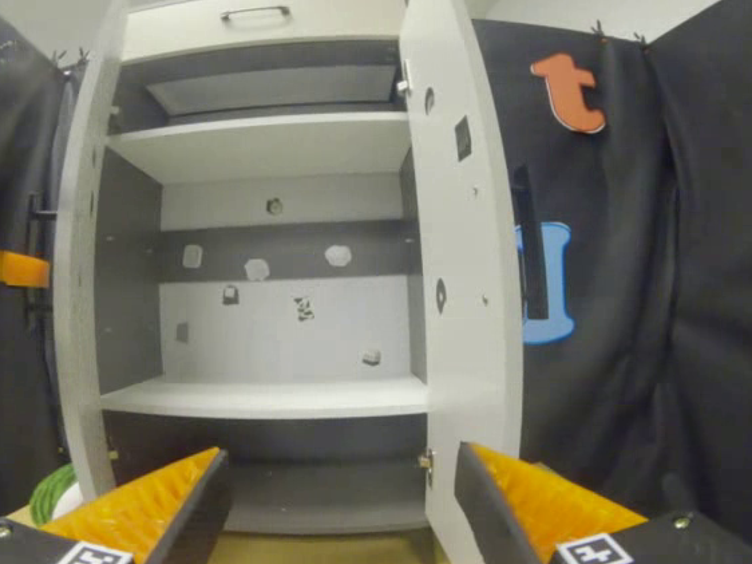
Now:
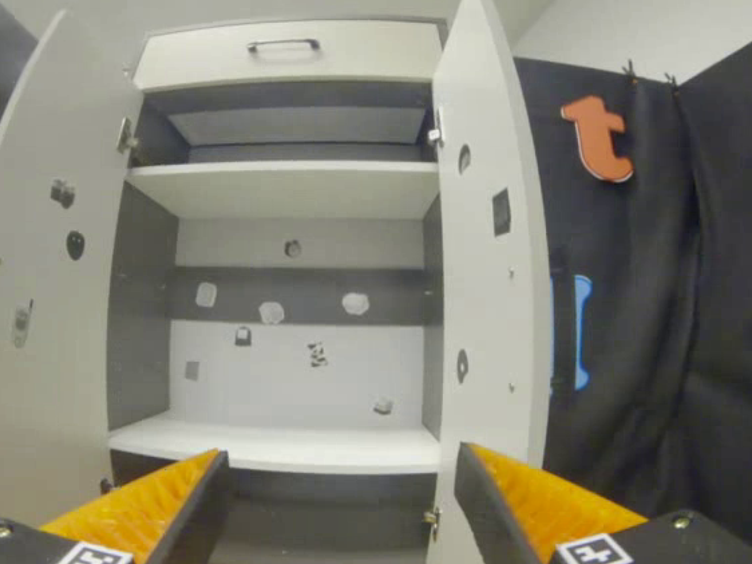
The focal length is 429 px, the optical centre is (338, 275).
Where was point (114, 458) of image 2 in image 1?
[107, 420]
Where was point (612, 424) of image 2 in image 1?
[601, 372]
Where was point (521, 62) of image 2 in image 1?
[485, 20]
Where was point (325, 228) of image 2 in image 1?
[304, 186]
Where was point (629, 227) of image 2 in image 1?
[604, 177]
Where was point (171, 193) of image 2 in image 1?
[153, 158]
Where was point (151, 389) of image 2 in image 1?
[143, 353]
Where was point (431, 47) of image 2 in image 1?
[397, 8]
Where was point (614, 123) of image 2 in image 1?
[584, 79]
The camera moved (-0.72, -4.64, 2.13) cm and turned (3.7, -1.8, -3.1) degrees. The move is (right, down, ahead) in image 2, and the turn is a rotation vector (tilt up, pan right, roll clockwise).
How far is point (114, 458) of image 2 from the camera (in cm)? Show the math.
Match in image 1: (107, 420)
Lens distortion: too large to triangulate
Estimated depth ≈ 56.3 cm
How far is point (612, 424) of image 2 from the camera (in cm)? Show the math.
Match in image 1: (601, 372)
Lens distortion: too large to triangulate
Estimated depth ≈ 81.4 cm
